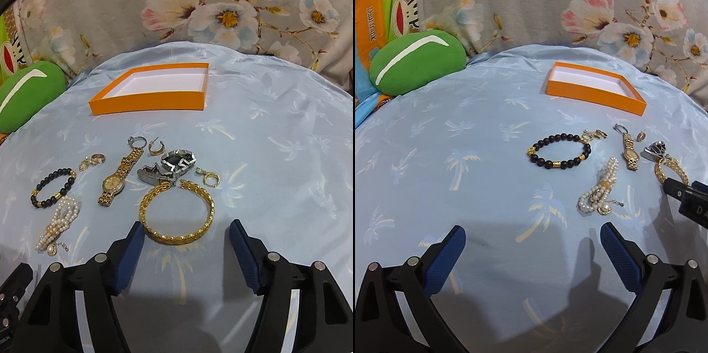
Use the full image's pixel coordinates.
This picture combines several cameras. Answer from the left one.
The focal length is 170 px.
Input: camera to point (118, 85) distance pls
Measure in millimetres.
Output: 340 mm
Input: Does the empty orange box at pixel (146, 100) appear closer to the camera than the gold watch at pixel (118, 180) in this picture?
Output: Nope
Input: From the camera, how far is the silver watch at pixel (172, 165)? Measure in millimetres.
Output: 154 mm
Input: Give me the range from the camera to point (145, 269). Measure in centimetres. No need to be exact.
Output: 11 cm
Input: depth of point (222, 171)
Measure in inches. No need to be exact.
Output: 6 in
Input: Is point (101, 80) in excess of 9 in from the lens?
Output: Yep
